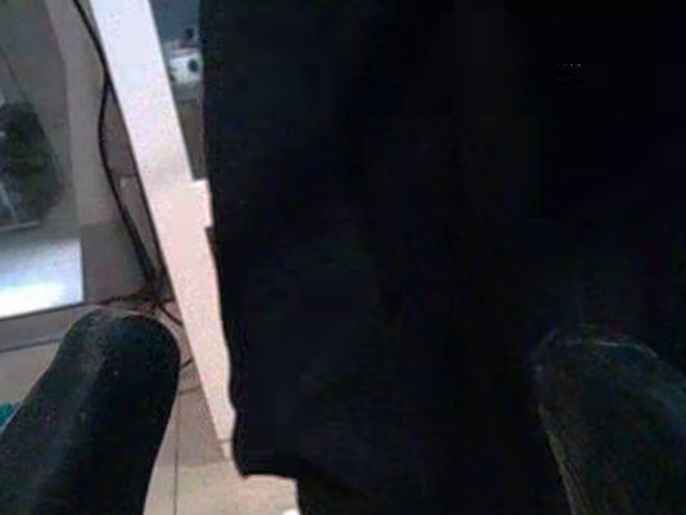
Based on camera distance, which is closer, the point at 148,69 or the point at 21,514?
the point at 21,514

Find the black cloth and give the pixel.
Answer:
[494,262]

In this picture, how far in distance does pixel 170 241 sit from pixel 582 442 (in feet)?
2.455

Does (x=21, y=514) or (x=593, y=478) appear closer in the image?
(x=21, y=514)

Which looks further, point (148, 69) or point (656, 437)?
point (148, 69)

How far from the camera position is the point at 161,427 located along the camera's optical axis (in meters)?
0.090

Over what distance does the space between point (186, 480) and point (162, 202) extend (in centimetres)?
42.3

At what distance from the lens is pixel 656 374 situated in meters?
0.083

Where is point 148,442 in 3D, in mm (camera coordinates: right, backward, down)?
(-25, -83, 24)

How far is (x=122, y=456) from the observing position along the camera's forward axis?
2.87 inches

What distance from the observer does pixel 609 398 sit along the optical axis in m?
0.082

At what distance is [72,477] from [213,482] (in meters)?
0.931

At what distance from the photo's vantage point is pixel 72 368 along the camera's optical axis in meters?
0.077

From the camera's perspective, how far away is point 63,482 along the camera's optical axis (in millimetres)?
61

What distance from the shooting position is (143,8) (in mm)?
675

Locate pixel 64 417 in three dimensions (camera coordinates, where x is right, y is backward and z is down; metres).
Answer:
(-0.030, -0.068, 0.017)

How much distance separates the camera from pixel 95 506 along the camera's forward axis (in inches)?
2.53
